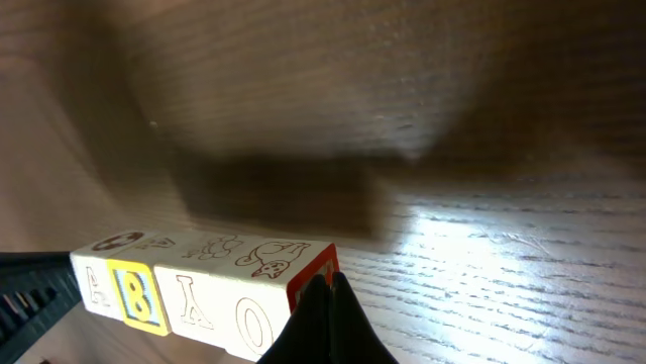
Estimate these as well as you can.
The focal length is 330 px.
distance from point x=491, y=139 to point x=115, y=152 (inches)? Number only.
8.6
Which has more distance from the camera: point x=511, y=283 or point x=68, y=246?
point x=68, y=246
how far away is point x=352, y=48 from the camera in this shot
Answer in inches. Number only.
4.4
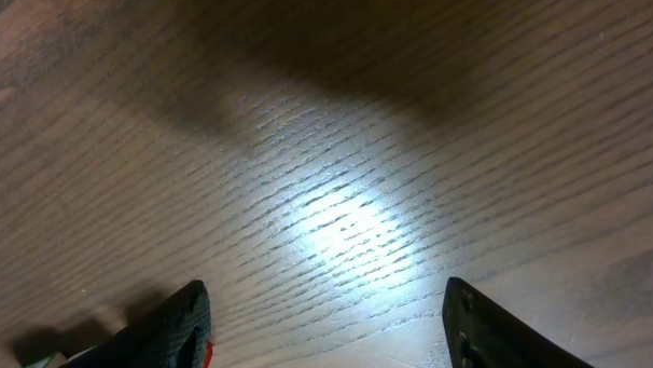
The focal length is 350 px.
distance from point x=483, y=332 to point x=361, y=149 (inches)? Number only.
3.0
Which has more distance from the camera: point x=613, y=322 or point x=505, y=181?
point x=613, y=322
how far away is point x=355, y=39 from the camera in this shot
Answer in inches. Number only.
4.5
